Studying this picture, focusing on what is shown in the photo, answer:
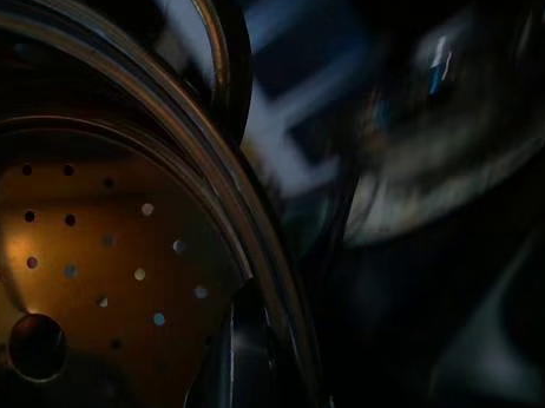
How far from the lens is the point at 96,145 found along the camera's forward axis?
6.01 inches

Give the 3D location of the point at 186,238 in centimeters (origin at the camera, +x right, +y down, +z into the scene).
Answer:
(-2.7, 1.1, 14.7)

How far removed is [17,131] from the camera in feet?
0.51

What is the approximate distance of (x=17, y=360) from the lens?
15.2 centimetres

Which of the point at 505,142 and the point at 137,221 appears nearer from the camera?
the point at 137,221

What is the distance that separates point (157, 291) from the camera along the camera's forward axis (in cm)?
14.7

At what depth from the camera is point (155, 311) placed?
14.7 cm

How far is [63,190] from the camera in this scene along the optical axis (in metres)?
0.15

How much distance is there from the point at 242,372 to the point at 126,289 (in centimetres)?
8.5

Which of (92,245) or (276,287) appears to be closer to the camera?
(276,287)

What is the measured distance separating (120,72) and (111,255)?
0.07 m

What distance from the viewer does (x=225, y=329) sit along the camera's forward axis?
0.09 meters

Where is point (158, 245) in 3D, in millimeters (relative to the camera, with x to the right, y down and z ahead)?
(-36, 13, 148)

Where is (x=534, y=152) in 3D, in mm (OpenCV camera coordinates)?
(185, -36, 352)

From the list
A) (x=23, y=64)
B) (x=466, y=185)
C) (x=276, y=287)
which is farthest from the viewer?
(x=466, y=185)

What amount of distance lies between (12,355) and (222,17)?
0.421ft

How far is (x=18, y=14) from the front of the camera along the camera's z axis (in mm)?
101

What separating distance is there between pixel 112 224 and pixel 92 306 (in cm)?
2.7

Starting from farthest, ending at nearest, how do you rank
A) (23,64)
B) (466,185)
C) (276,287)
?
(466,185)
(23,64)
(276,287)

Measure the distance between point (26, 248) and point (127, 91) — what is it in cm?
8.5

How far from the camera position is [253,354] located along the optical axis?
0.08m

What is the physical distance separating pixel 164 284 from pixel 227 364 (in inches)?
2.93

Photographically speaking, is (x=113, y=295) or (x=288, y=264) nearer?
(x=288, y=264)
